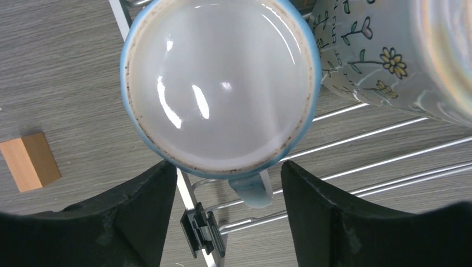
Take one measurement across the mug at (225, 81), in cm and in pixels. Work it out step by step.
True size ≈ 7.3 cm
Endpoints: (129, 33), (310, 124)
Size in the image = √((310 − 129)² + (124 − 33)²) = 203 px
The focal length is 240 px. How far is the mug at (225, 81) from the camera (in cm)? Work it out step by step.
Depth = focal length × true size ÷ size in the image = 240 × 7.3 ÷ 203 = 8.6 cm
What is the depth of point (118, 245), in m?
0.074
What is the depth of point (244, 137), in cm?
9.1
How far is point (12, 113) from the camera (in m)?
0.234
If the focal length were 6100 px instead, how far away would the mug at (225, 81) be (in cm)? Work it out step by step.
Depth = focal length × true size ÷ size in the image = 6100 × 7.3 ÷ 203 = 219.4 cm
